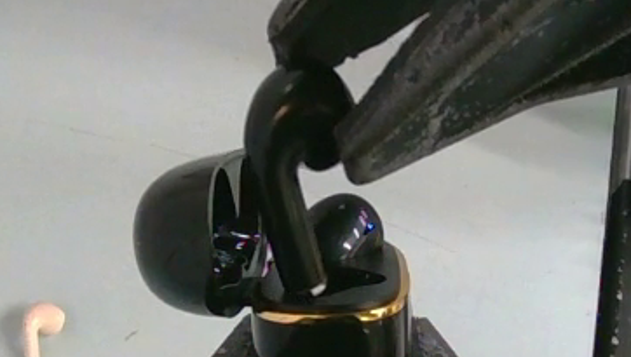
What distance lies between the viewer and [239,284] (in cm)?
10.2

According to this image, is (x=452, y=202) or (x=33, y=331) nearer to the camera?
(x=33, y=331)

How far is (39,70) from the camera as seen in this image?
18.43 inches

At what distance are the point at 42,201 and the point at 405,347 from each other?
34.7cm

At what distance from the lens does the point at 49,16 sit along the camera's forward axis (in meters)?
0.498

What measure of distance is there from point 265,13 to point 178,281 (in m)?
0.460

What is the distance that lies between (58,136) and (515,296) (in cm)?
28.1

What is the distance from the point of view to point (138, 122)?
0.458 meters

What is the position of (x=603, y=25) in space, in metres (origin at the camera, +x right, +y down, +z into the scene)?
(0.038, -0.020, 0.098)

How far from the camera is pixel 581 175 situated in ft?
1.661

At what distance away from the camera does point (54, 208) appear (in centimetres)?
41.2

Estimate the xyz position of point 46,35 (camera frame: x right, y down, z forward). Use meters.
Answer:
(-0.168, -0.089, 0.486)

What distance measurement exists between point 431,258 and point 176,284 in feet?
1.158

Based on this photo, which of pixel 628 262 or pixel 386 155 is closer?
pixel 386 155

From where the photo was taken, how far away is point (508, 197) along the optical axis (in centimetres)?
48.0

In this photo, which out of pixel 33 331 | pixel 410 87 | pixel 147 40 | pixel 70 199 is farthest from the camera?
pixel 147 40

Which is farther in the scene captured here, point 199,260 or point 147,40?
point 147,40

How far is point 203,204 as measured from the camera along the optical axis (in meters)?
0.101

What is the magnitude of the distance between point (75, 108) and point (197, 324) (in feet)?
0.520

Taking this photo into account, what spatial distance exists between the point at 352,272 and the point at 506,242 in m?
0.370

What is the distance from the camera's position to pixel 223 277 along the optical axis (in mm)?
100

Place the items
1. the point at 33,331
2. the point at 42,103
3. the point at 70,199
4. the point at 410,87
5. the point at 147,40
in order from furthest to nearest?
the point at 147,40, the point at 42,103, the point at 70,199, the point at 33,331, the point at 410,87

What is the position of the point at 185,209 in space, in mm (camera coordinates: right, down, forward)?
(-17, 4, 101)
